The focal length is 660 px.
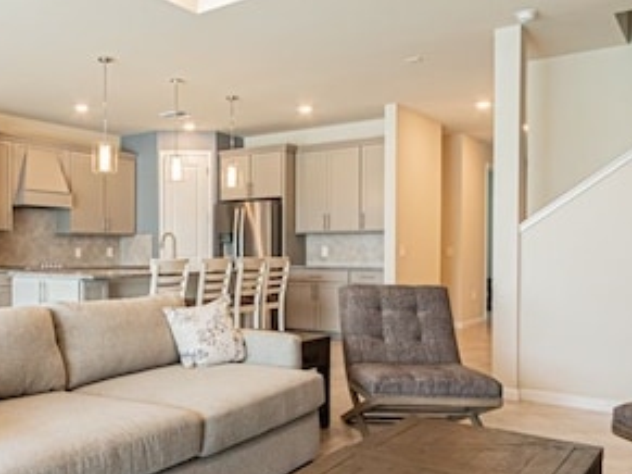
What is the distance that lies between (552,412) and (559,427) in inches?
16.3

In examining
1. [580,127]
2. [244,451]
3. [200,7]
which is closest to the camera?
[244,451]

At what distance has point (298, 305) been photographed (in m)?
8.03

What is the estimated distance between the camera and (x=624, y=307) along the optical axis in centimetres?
483

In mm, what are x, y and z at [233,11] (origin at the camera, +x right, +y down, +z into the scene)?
(-542, -1399, 4259)

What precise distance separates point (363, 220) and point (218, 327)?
4345 millimetres

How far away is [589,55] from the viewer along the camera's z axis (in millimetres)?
5958

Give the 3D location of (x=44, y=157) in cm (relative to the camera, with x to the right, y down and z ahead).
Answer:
(-297, -88, 691)

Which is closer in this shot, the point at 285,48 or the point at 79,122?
the point at 285,48

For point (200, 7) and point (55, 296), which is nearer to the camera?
point (200, 7)

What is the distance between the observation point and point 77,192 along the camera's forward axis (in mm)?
7296

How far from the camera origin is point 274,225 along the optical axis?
7954 mm

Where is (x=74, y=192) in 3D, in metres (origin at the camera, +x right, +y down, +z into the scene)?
(-2.76, -0.52, 7.27)

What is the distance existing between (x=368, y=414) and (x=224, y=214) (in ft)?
15.4

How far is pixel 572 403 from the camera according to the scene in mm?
4931

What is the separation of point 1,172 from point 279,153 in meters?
3.17

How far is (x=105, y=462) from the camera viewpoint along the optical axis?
197 cm

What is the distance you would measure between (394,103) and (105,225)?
11.4 feet

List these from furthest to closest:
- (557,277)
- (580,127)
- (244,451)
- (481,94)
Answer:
(481,94) > (580,127) > (557,277) > (244,451)

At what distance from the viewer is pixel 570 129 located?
19.8 feet

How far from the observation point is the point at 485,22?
4921 mm

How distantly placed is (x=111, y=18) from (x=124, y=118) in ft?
10.8

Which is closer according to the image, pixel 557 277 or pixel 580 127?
pixel 557 277
